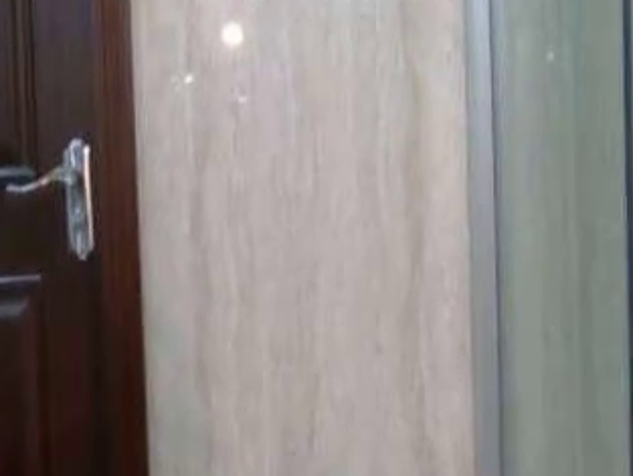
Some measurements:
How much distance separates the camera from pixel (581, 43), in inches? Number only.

28.8

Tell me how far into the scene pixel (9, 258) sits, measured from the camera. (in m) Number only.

1.061

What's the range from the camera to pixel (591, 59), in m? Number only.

0.710

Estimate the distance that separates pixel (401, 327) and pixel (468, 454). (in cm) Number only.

18.3

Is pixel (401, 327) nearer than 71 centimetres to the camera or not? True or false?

false

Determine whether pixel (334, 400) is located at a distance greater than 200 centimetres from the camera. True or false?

false

